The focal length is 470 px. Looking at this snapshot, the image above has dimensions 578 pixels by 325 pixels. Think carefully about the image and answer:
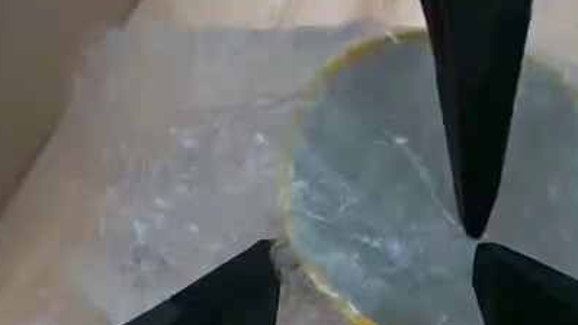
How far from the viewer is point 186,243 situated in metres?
0.209

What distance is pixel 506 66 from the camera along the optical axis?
0.297ft

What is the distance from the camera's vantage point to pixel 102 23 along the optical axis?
0.276 metres

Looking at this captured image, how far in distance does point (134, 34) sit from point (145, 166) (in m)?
0.092

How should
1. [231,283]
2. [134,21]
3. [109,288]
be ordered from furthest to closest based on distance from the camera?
[134,21]
[109,288]
[231,283]

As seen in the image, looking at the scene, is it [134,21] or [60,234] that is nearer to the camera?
[60,234]

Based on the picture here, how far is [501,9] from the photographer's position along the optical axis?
8.4 cm

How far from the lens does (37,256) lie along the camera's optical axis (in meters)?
0.211

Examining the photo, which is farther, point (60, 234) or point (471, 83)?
point (60, 234)

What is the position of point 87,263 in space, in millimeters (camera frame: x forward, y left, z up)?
(207, 84, -43)

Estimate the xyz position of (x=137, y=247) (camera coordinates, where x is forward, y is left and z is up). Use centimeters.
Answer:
(20.9, 6.5, -3.7)

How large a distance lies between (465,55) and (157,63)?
208mm

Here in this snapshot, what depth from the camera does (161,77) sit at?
26.0 centimetres

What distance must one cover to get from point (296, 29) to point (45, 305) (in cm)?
17.9

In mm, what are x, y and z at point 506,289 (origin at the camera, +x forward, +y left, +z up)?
(86, -42, -25)

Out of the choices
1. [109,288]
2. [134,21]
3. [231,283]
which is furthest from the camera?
[134,21]

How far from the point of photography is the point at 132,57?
0.887 feet

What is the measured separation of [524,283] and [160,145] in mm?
190

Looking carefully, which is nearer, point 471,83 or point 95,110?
point 471,83

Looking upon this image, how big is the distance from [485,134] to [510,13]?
2.6 centimetres

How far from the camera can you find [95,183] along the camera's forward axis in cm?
22.8

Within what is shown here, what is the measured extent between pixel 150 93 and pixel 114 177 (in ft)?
0.168

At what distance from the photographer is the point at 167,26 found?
28.1 centimetres
